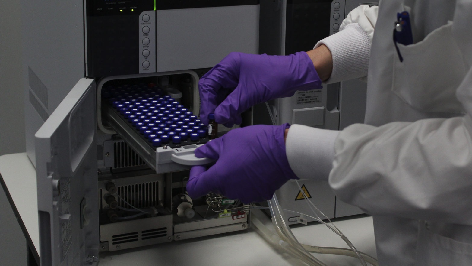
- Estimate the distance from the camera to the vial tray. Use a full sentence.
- In camera coordinates, the vial tray has a depth of 1.25 m.
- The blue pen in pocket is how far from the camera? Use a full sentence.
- The distance from the camera to the blue pen in pocket is 1.05 m.
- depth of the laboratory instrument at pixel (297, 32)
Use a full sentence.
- The scene depth at the laboratory instrument at pixel (297, 32) is 1.41 m.
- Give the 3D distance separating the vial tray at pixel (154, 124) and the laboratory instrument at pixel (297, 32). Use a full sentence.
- The vector from the vial tray at pixel (154, 124) to the laboratory instrument at pixel (297, 32) has a length of 0.30 m.
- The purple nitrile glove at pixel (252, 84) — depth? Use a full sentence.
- The scene depth at the purple nitrile glove at pixel (252, 84) is 1.32 m.
